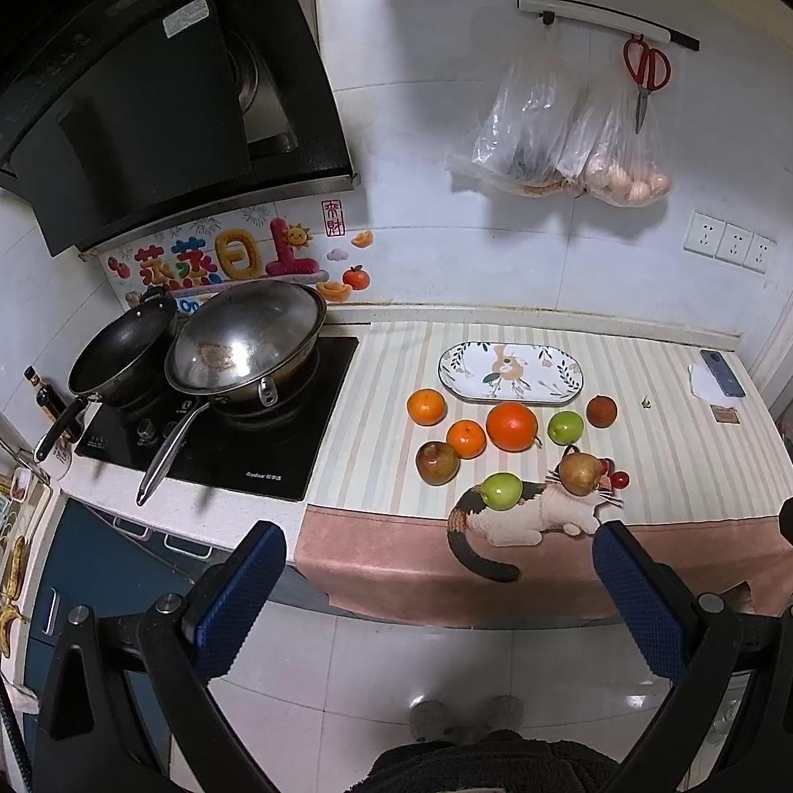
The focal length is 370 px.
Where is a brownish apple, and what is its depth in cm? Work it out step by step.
Location: (437, 462)
Opposite edges: (427, 442), (447, 482)
Apparent span = √((447 - 427)² + (482 - 442)²) = 45 px
Actual span ≈ 6.8 cm
Distance from the camera = focal length × actual span / apparent span = 370 × 6.8 / 45 = 55.9 cm
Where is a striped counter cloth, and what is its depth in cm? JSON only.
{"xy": [667, 427], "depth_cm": 62.4}
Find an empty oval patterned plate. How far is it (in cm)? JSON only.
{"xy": [510, 380], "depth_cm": 70.4}
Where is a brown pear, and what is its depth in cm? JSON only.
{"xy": [579, 473], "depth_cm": 51.5}
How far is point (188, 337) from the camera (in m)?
0.53
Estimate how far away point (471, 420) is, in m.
0.60
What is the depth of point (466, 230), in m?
0.67
